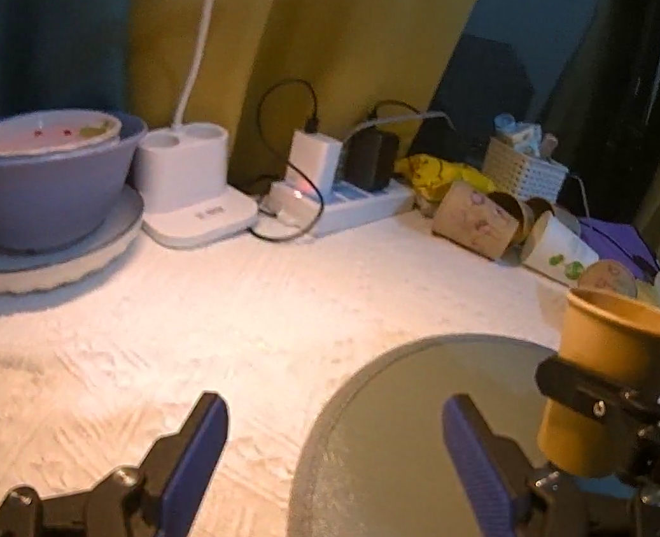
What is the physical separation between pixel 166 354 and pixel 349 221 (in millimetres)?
241

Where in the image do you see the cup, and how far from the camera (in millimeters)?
[619,345], 119 millimeters

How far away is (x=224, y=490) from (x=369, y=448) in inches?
2.87

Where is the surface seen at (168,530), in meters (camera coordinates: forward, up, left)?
(0.063, -0.054, 0.034)

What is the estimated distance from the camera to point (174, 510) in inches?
2.68

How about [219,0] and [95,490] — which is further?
[219,0]

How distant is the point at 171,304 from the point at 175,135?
0.527 feet

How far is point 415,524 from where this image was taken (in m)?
0.142

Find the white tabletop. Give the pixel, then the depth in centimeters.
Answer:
(81,369), 16.9 centimeters

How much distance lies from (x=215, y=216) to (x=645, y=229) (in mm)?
1157

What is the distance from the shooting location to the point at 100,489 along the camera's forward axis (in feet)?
0.210

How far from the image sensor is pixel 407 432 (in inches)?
7.38

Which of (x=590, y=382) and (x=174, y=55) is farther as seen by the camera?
(x=174, y=55)

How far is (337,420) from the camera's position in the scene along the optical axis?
0.186 meters

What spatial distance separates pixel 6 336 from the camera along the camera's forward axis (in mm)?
167

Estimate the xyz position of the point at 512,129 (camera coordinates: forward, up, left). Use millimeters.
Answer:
(482, 199, -254)

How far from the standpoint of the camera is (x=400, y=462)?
170 mm

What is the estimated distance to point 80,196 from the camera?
0.698ft
